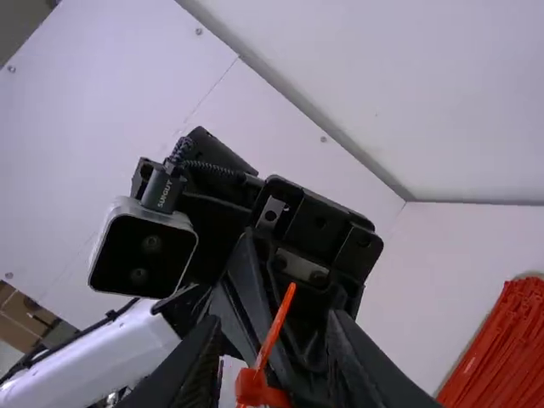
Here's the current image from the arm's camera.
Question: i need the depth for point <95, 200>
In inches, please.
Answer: 30.9

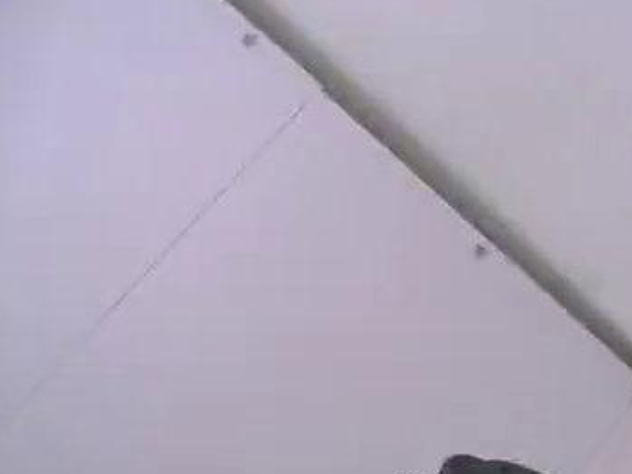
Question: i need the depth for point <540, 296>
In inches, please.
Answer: 37.6

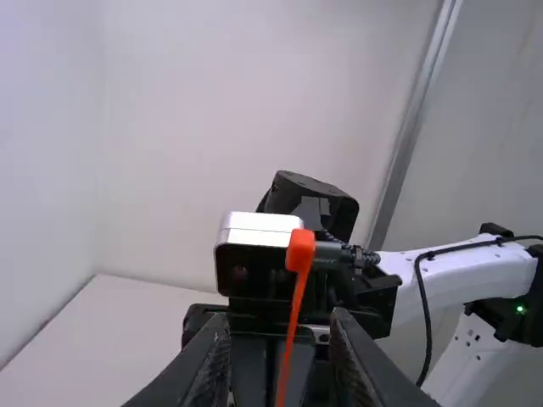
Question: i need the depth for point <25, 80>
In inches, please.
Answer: 23.4

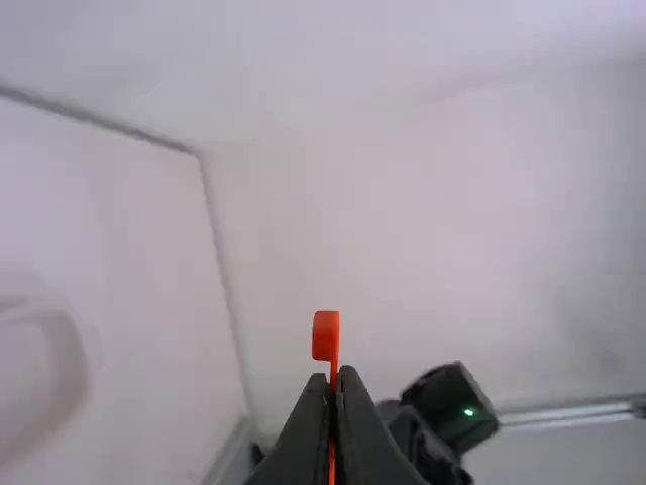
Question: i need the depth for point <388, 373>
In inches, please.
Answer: 39.0

